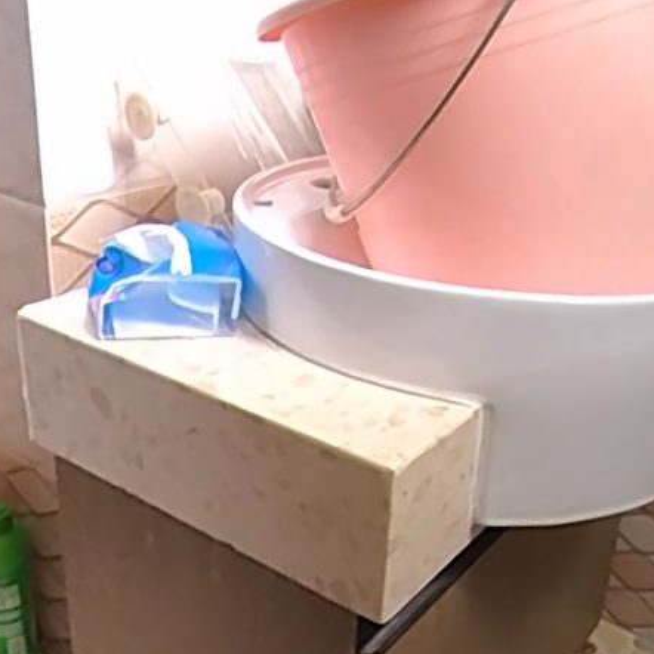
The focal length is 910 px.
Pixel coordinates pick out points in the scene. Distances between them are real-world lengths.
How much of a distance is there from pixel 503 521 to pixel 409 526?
0.384 ft

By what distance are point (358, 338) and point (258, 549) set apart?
0.172 m

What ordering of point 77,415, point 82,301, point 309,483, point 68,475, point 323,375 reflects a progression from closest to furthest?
point 309,483, point 323,375, point 77,415, point 68,475, point 82,301

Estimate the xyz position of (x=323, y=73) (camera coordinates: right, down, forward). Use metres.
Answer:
(-0.003, -0.194, 0.703)

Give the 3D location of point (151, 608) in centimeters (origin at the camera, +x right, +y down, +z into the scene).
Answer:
(-15.2, 24.4, 79.0)

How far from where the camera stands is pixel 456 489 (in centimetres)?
62.5

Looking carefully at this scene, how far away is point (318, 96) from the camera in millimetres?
723

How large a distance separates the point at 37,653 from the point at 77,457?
45.9cm

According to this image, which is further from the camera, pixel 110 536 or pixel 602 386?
pixel 110 536

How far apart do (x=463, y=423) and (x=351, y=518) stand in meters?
0.101

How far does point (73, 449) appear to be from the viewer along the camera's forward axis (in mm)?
748

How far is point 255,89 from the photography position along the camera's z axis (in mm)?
1024

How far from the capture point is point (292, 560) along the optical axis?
0.625m

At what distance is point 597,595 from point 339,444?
75.1 centimetres

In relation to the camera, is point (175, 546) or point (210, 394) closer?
point (210, 394)

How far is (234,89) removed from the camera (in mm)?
983

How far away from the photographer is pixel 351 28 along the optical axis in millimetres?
660

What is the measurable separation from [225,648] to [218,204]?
392mm

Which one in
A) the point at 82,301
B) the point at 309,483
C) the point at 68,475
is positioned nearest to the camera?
the point at 309,483

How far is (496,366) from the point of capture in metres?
0.619

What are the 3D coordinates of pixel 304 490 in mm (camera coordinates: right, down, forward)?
(-15, 107, 595)

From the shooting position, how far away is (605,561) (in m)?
1.177
